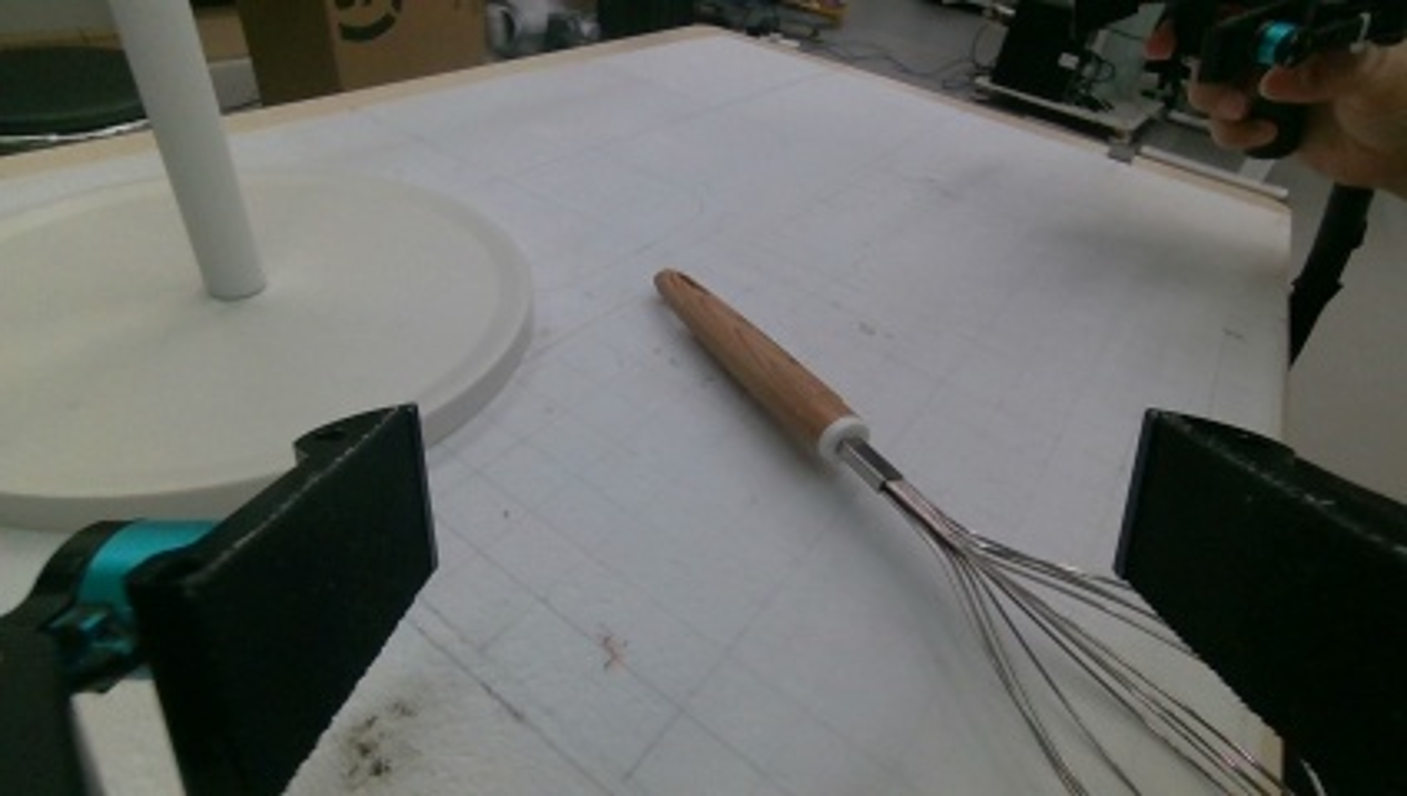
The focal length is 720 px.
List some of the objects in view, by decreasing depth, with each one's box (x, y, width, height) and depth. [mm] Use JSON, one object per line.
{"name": "cardboard box", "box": [239, 0, 249, 106], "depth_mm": 1664}
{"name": "whisk with wooden handle", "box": [654, 269, 634, 524], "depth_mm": 210}
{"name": "white round base stand", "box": [0, 172, 531, 359], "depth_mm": 209}

